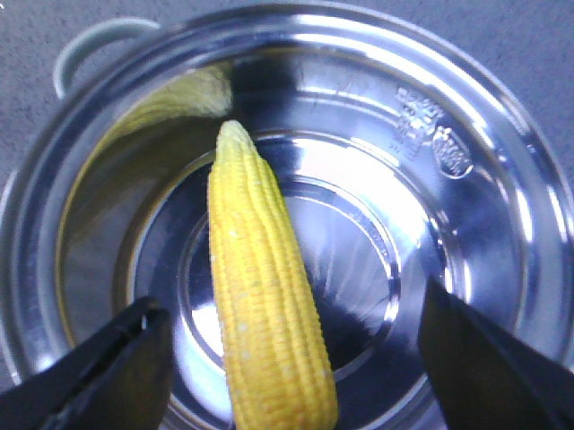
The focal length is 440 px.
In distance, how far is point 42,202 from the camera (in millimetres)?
190

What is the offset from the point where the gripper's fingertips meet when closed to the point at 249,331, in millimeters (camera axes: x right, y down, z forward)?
(-19, 27, 88)

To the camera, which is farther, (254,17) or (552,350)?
(254,17)

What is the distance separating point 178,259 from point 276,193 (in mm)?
73

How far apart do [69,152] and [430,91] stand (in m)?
0.17

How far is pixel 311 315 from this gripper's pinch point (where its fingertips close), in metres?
0.10

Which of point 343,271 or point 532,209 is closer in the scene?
point 532,209

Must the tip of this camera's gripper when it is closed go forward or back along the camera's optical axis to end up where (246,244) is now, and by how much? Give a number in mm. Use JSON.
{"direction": "forward", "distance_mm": 107}

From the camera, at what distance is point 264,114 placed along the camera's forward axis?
264 millimetres

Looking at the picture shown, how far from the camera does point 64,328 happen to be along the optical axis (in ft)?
0.59

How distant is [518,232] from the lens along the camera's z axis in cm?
19.6

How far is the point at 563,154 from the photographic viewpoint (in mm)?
357

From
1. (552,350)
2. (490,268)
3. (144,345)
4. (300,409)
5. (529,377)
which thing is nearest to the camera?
(529,377)

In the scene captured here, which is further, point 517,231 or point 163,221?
point 163,221

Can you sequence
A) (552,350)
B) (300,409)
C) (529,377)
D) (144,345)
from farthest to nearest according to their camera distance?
(300,409)
(552,350)
(144,345)
(529,377)

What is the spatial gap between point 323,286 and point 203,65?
0.14 metres

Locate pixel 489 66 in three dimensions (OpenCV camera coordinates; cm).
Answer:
(18.2, -12.3, 39.7)

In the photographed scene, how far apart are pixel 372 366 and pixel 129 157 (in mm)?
175

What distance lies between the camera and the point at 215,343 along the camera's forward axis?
0.811 ft

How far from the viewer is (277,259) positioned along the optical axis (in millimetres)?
221

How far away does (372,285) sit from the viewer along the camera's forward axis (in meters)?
0.27

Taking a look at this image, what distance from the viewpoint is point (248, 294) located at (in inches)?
8.35

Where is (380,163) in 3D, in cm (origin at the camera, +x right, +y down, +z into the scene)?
(6.0, -2.5, 27.3)

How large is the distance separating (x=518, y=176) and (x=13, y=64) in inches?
16.15

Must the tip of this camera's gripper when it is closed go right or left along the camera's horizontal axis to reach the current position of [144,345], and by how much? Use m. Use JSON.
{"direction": "left", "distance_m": 0.034}

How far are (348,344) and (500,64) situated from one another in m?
0.30

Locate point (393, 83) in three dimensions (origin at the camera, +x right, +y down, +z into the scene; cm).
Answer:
(5.7, -6.4, 23.3)
